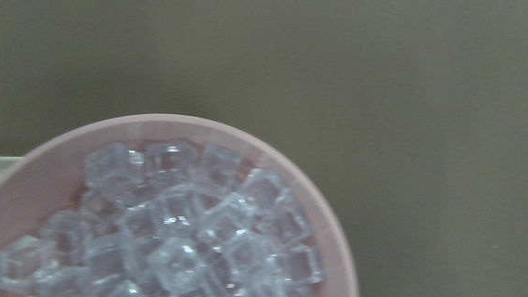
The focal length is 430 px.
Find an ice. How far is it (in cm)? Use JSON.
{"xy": [31, 253], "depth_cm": 23.0}
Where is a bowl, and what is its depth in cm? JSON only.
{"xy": [42, 184], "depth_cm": 22.3}
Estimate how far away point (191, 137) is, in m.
0.242
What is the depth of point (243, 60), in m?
0.316
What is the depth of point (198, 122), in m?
0.210
